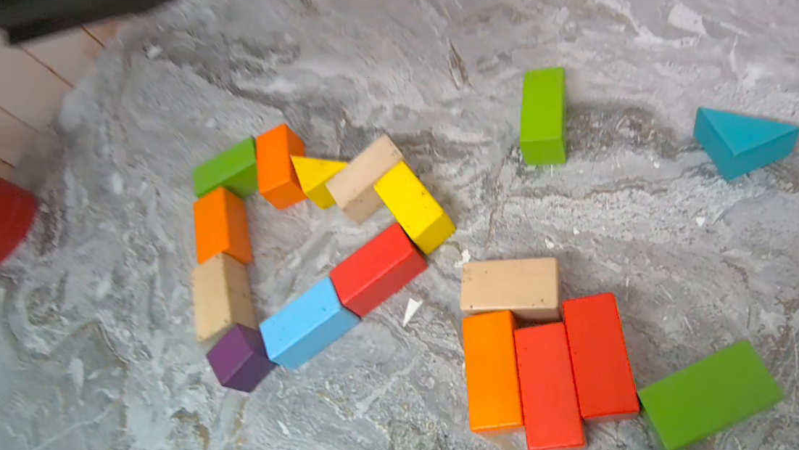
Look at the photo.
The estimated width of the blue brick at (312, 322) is 0.037 metres.
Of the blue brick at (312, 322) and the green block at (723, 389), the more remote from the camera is the blue brick.
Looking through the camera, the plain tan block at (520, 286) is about 0.293 metres away.
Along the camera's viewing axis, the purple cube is 0.328 metres out.
